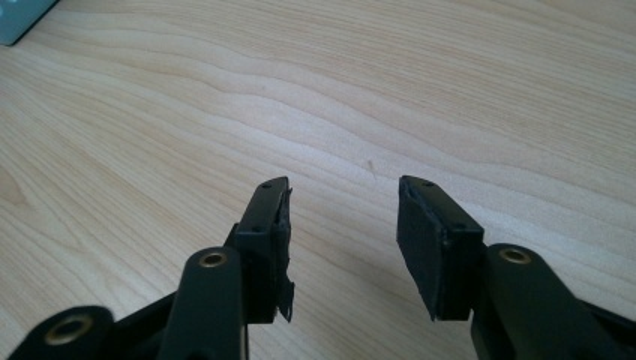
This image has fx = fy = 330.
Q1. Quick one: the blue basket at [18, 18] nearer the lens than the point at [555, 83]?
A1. no

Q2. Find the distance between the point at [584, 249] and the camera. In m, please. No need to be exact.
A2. approx. 0.12 m

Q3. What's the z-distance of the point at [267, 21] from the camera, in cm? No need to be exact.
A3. approx. 20 cm

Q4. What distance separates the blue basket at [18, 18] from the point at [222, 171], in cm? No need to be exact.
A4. approx. 21 cm

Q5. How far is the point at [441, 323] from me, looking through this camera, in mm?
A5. approx. 119 mm

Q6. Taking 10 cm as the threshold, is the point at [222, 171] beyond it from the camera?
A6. yes

